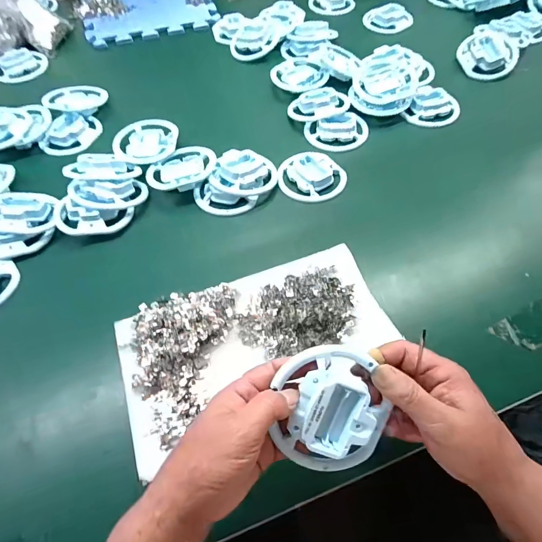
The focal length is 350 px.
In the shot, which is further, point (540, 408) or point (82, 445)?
point (540, 408)

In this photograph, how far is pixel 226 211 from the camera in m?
0.528

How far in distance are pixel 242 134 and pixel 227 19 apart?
355 millimetres

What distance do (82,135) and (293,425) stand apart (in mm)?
612

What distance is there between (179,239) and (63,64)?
0.574 meters

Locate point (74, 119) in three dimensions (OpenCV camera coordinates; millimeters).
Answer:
(-343, -259, 661)

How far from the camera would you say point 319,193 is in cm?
55.2

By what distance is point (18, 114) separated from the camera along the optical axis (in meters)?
0.643

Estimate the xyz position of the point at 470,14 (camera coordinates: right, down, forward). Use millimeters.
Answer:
(455, -574, 871)

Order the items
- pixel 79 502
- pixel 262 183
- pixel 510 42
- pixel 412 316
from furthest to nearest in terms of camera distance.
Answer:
pixel 510 42 → pixel 262 183 → pixel 412 316 → pixel 79 502

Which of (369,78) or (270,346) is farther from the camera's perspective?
(369,78)

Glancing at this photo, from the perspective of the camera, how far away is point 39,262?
487mm

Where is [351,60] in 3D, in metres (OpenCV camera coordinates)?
(0.157, -0.401, 0.736)

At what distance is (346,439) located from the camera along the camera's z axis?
0.853 ft

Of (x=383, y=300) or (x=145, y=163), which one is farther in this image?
(x=145, y=163)

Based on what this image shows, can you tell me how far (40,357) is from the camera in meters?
0.408

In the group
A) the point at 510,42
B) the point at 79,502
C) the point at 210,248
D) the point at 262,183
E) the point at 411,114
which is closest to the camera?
the point at 79,502

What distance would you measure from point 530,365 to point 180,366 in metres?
0.390

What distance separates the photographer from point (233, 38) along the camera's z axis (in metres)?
0.811

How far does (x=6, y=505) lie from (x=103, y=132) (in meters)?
0.577

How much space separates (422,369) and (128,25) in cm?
97.3

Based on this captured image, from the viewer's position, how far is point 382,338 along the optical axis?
0.398 metres

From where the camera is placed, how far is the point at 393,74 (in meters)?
0.677
